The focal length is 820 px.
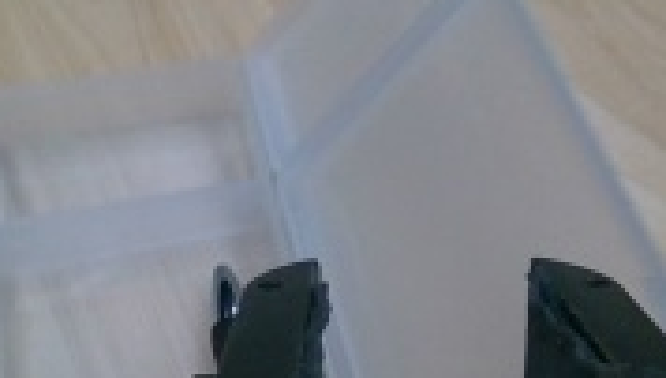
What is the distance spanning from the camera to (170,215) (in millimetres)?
209

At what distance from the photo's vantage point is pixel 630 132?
0.232m

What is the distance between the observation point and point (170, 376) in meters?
0.182

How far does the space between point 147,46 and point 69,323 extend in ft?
0.305

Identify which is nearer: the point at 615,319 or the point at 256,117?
the point at 615,319

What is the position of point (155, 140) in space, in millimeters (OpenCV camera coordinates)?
(-48, -13, 224)

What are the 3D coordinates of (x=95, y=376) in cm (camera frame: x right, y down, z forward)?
(-5.3, 4.2, 18.1)

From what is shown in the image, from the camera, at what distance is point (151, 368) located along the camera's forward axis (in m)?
0.183

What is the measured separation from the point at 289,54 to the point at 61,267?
0.090 metres

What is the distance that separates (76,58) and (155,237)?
0.069 m

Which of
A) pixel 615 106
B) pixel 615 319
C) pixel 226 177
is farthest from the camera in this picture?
pixel 615 106

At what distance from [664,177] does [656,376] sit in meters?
0.164

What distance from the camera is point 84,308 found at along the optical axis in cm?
19.2

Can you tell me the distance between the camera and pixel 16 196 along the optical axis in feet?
0.692

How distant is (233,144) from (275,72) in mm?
28

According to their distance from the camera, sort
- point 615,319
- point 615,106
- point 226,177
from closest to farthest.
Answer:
point 615,319
point 226,177
point 615,106

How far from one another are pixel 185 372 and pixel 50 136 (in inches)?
3.17

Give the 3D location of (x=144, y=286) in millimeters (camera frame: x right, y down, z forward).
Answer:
(-45, 24, 196)

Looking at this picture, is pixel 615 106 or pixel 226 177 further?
pixel 615 106

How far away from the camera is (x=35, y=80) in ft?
0.775

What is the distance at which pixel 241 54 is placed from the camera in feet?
0.803

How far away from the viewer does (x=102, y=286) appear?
0.641 ft
